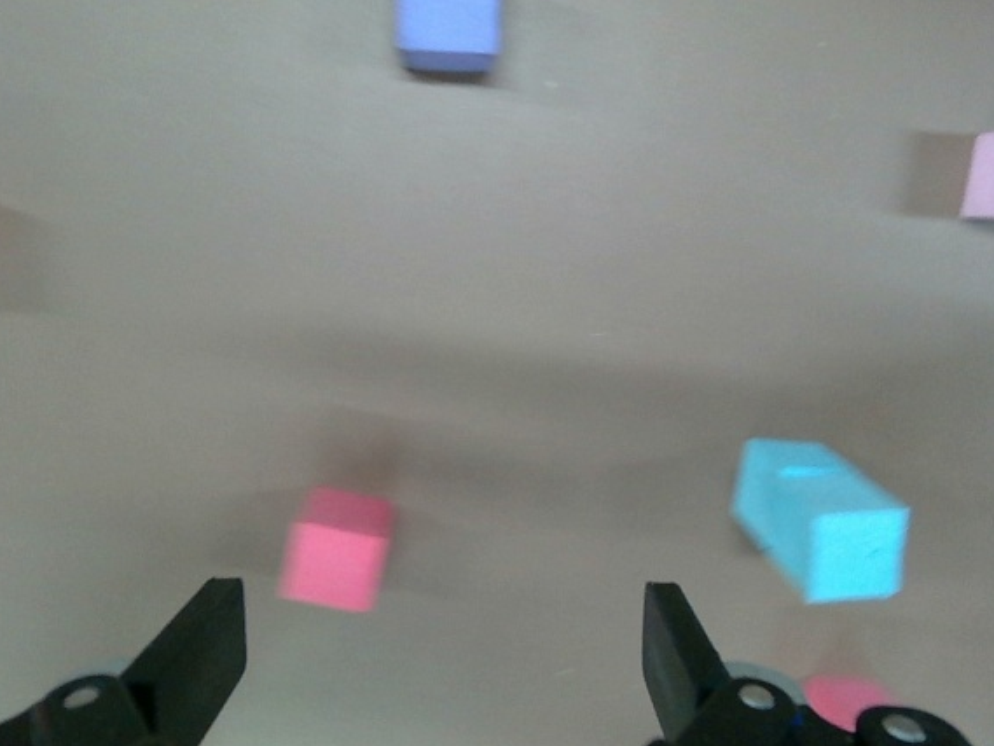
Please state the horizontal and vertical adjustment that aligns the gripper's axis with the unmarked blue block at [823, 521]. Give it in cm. 21.7 to the right; 7.1 down
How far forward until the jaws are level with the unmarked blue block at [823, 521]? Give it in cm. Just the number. 24.8
